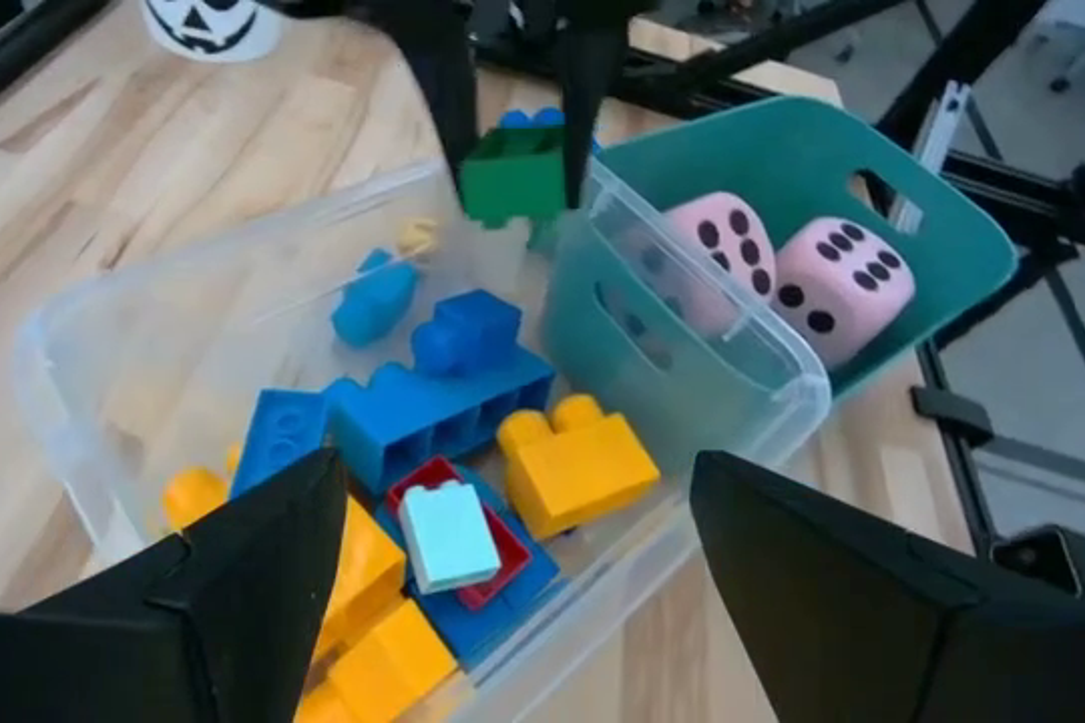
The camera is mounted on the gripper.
Planning a pinch grasp on the yellow brick: how wide is it?
7.0 cm
What's the depth of the yellow brick in this frame?
31.5 cm
